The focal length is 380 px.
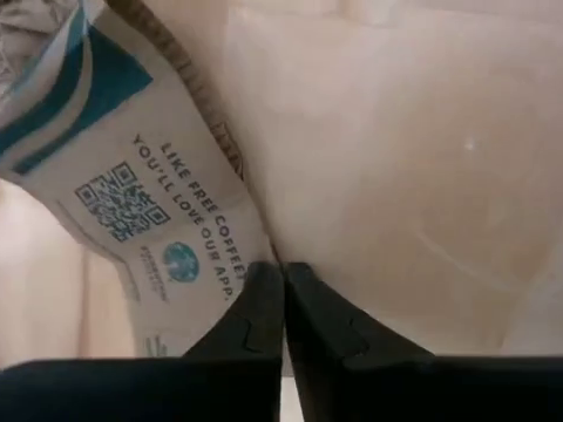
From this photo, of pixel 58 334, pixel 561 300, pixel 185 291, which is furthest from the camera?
pixel 58 334

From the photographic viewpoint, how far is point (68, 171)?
112 millimetres

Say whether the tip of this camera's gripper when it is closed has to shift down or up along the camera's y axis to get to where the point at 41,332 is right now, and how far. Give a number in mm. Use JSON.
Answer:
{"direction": "down", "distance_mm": 35}

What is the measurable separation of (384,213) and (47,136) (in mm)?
98

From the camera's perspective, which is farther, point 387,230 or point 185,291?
point 185,291

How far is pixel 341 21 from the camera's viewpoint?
0.294ft

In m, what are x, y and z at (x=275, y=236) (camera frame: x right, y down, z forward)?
(-0.002, 0.007, 0.107)

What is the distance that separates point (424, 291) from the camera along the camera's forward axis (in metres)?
0.10

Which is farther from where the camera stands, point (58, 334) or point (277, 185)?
point (58, 334)

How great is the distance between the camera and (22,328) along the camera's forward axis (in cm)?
16.7

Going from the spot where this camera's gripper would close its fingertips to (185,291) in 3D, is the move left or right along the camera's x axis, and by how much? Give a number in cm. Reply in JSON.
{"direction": "left", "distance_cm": 3.2}

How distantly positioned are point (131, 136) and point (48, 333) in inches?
4.41

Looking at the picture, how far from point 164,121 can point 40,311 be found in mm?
117

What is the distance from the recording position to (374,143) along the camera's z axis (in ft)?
0.30

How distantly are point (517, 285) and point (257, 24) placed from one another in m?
0.09

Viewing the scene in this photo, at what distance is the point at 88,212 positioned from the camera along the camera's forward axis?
0.385 feet

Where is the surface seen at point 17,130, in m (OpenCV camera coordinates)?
(-0.079, -0.024, 0.107)

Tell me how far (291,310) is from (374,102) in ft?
0.17

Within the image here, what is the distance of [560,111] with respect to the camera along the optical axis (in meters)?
0.08

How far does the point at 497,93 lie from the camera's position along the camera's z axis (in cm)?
8.1

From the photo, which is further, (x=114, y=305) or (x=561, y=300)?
(x=114, y=305)

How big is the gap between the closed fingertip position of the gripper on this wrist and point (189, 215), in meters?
0.03

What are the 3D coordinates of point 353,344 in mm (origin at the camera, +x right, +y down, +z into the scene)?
(11, 21, 62)

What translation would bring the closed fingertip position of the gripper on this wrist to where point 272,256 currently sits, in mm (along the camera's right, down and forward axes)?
(-4, -7, -2)

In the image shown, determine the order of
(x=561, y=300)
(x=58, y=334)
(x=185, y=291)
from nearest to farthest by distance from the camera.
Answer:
(x=561, y=300) → (x=185, y=291) → (x=58, y=334)

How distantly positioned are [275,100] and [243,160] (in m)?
0.02

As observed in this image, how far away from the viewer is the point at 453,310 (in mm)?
93
